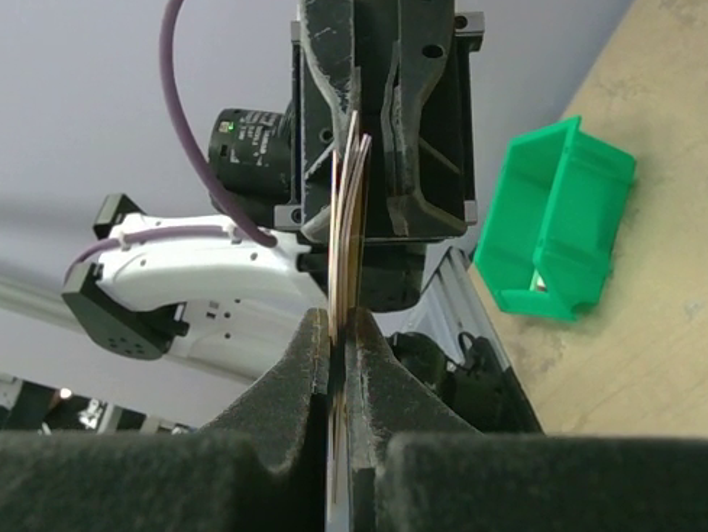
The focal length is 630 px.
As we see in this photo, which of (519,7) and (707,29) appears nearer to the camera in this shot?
(707,29)

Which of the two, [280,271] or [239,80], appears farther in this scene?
[239,80]

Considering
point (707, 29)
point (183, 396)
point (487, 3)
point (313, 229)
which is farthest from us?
point (183, 396)

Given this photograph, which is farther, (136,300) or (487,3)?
(487,3)

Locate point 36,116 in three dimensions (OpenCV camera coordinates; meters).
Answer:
(-0.384, -0.181, 0.748)

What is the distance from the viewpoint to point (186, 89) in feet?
2.459

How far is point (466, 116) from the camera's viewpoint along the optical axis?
25.5 cm

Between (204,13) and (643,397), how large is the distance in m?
0.597

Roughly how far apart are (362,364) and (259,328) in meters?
0.455

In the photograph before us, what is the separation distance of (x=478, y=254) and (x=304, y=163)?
0.441 m

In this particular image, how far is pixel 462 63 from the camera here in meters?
0.262

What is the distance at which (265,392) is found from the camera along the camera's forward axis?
0.093 meters

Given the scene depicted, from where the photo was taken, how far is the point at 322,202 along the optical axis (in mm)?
235

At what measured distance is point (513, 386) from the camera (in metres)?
0.654

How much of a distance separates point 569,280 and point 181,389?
0.743 meters

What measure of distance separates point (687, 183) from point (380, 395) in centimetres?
52.3

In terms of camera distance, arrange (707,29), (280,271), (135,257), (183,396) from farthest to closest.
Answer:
(183,396), (707,29), (135,257), (280,271)

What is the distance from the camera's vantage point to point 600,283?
57.8 cm

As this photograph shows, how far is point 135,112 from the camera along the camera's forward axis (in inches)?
29.67

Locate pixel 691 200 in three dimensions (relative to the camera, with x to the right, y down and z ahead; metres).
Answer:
(0.277, -0.054, 0.517)

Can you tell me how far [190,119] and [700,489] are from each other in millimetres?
793

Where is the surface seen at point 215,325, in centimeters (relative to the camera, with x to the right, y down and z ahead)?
(-11.9, 5.1, 53.8)

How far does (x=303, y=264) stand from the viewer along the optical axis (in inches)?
15.46
